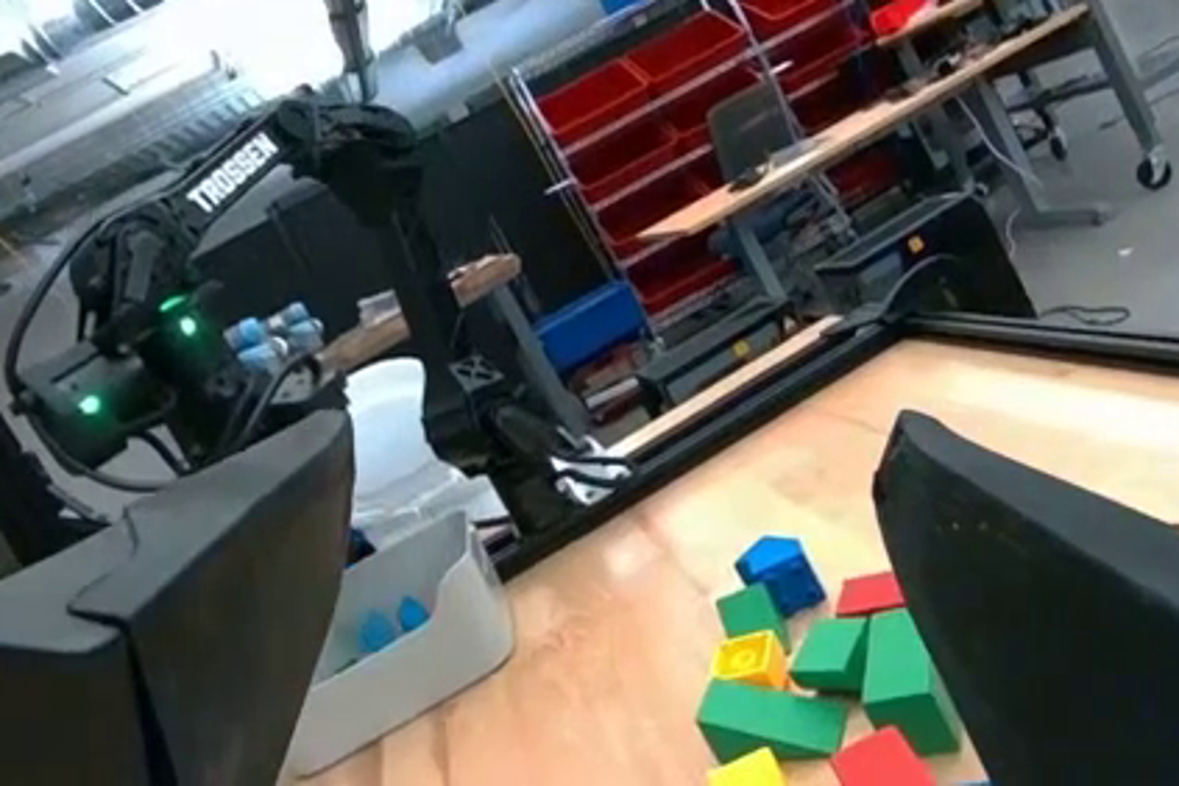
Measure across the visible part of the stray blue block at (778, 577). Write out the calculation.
Actual size ≈ 4.3 cm
Endpoints: (759, 539), (795, 611)
Apparent size = √((795 - 759)² + (611 - 539)²) = 80 px
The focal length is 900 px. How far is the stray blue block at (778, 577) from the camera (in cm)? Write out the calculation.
Distance from the camera = focal length · actual size / apparent size = 900 · 4.3 / 80 = 48.4 cm
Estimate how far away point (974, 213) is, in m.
2.632
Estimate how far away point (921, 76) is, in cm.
377.4
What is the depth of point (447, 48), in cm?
497.3
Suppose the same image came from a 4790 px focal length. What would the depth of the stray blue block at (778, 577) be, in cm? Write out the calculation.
Distance from the camera = focal length · actual size / apparent size = 4790 · 4.3 / 80 = 257.5 cm
